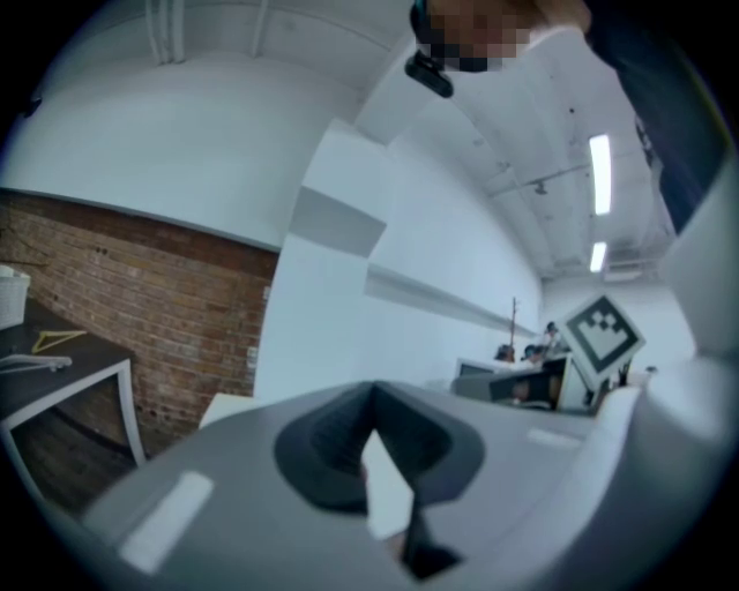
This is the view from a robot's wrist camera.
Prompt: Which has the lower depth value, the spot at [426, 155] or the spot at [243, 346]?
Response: the spot at [243, 346]

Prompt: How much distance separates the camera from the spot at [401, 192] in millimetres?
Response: approx. 1085 mm

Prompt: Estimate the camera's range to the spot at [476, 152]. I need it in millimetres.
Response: approx. 1450 mm

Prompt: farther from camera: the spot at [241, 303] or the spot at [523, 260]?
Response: the spot at [523, 260]

